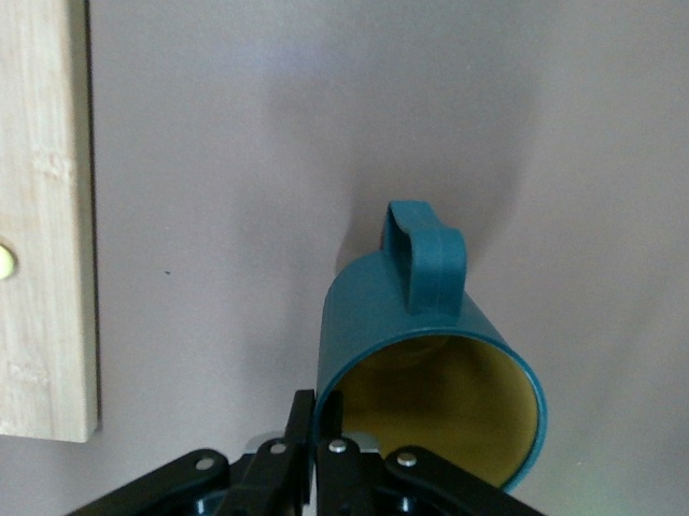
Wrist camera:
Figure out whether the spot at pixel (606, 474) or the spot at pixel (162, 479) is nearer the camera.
the spot at pixel (162, 479)
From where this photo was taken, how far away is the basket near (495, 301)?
I can't find the basket in this picture.
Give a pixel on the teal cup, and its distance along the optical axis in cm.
(431, 344), 22.9 cm
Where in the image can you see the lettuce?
I can't see the lettuce here.
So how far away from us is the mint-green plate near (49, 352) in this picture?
This image doesn't seem to have a mint-green plate in it.
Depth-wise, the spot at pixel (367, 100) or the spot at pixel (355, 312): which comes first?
the spot at pixel (355, 312)
